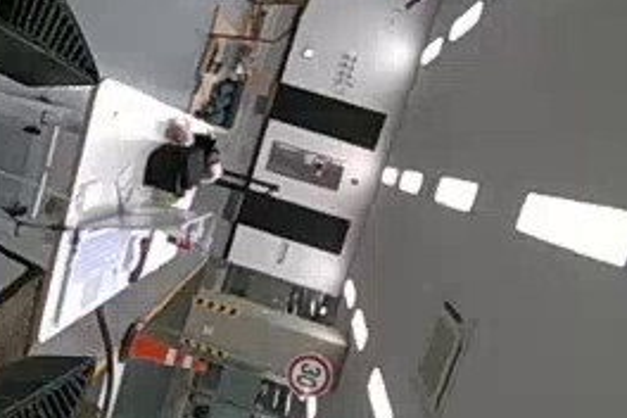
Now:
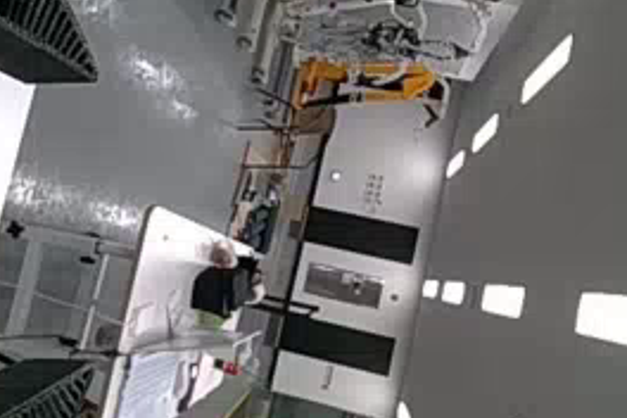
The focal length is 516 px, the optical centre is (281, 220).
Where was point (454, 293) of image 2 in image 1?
[412, 182]
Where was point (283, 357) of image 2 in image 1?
[241, 231]
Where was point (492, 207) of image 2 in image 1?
[461, 101]
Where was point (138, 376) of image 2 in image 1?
[87, 250]
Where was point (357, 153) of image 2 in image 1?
[332, 29]
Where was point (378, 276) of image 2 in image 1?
[341, 160]
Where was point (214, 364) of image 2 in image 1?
[167, 239]
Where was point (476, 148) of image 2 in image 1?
[454, 36]
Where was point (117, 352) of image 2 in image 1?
[64, 227]
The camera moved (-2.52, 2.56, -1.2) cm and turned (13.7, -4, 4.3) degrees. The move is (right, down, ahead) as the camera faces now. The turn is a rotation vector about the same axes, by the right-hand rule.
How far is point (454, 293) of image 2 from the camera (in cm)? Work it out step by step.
Match in image 1: (412, 182)
Lens distortion: small
With the camera's turn undone = (412, 182) rotated by (-13.7, 4, -4.3) degrees = (454, 295)
Shift in y = 295 - 293 = 2 px, too small to triangulate
Depth by eye ≈ 690.8 cm
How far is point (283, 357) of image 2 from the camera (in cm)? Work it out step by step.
Match in image 1: (241, 231)
Lens distortion: small
With the camera's turn undone = (241, 231) rotated by (-13.7, 4, -4.3) degrees = (282, 359)
Shift in y = 359 - 357 = 2 px, too small to triangulate
Depth by eye ≈ 878.6 cm
